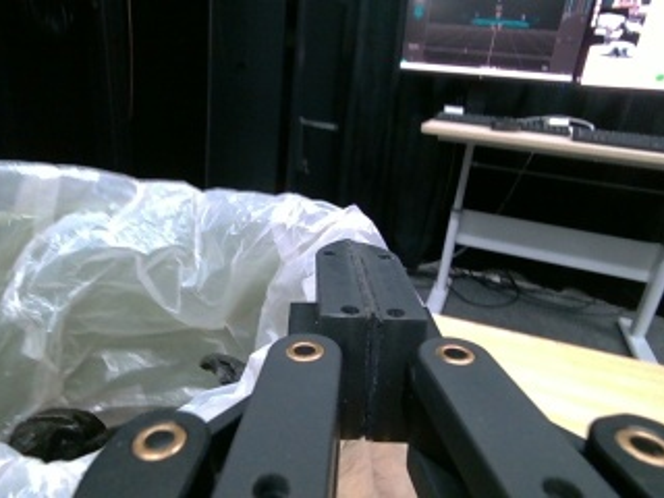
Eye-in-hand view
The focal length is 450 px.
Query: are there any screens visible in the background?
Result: yes
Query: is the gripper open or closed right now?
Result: closed
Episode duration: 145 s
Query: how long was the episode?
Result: 145 s
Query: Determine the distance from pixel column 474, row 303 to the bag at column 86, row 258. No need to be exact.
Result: 1.80 meters
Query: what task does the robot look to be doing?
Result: possibly putting trash in a bin
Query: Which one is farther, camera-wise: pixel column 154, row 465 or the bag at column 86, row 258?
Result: the bag at column 86, row 258
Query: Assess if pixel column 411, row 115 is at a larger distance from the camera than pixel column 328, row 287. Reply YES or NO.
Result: YES
